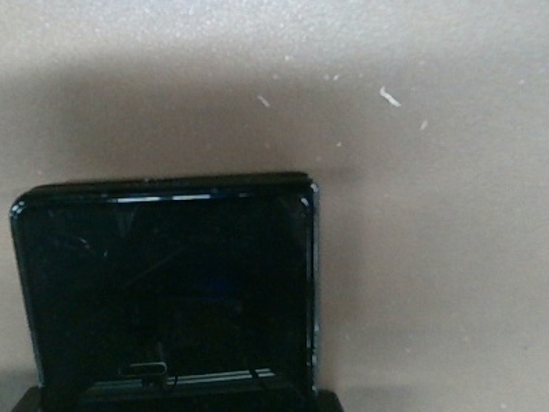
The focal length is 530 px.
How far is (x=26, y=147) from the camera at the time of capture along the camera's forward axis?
0.13m

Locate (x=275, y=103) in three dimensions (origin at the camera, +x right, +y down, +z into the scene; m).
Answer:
(0.000, -0.024, 0.127)

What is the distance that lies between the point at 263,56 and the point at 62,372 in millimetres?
91

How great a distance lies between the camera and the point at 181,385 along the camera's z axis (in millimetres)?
130

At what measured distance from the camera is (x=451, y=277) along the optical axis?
0.14 metres

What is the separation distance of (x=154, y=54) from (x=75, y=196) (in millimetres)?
38

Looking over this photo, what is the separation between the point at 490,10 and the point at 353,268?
6.8 cm

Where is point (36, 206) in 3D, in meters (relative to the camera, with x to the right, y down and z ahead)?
(-0.054, 0.000, 0.115)

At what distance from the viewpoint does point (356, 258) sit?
0.458ft

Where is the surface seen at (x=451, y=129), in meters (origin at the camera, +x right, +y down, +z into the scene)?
(0.042, -0.018, 0.132)

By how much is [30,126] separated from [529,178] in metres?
0.12

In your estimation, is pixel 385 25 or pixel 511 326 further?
pixel 511 326

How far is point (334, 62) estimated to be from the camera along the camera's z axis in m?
0.13

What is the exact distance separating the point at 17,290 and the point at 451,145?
118mm

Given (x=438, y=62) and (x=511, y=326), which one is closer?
(x=438, y=62)

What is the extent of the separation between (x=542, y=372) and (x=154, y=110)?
0.415 feet

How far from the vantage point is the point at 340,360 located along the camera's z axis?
14.8 cm

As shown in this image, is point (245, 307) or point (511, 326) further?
point (511, 326)

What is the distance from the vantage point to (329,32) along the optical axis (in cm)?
12.4

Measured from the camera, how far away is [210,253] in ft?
0.40

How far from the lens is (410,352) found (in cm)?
14.8
